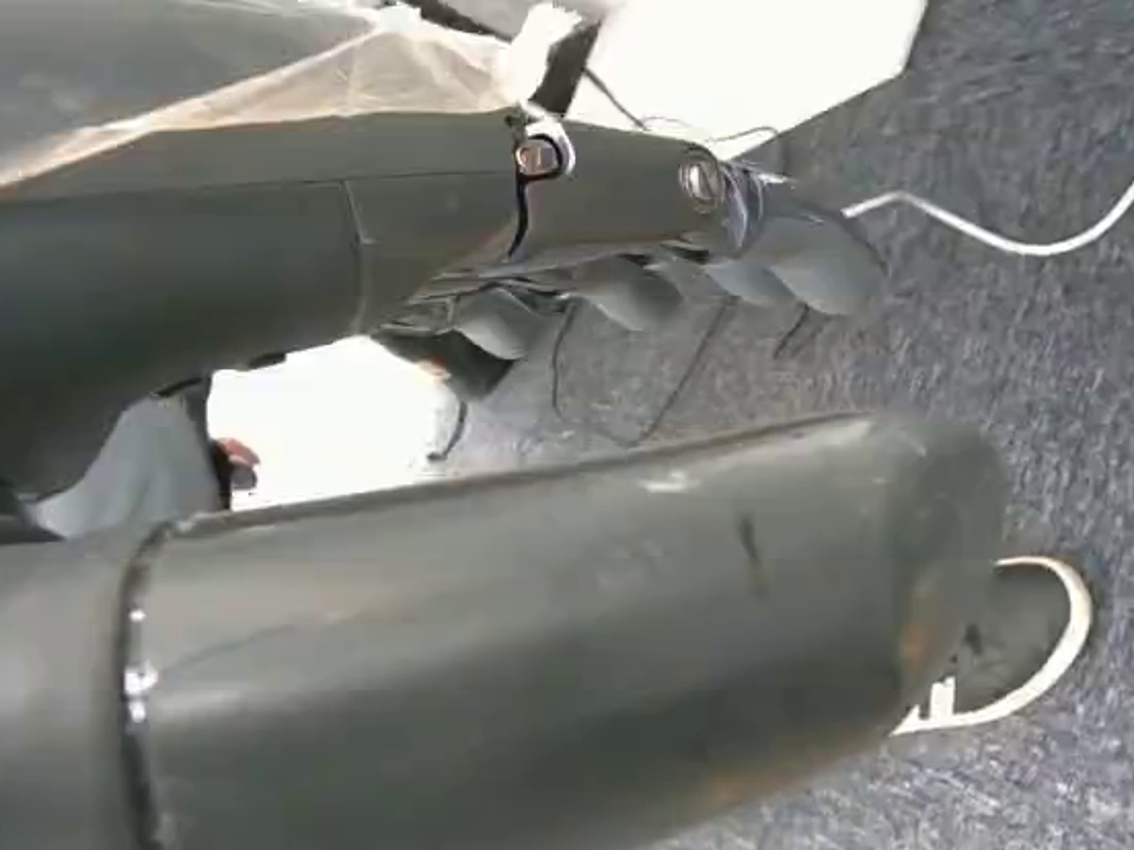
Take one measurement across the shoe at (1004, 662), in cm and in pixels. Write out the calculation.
Physical span ≈ 12.4 cm
Edges: (965, 726), (1065, 566)
Span in pixels = √((1065 - 965)² + (726 - 566)²) = 189 px
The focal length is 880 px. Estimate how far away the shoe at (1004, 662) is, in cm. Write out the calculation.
Depth = focal length × physical span / span in pixels = 880 × 12.4 / 189 = 57.7 cm
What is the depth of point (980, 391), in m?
0.671
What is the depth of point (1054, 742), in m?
0.557
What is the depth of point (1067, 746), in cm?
55.0
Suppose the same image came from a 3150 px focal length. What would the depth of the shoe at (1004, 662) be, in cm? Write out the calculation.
Depth = focal length × physical span / span in pixels = 3150 × 12.4 / 189 = 206.7 cm
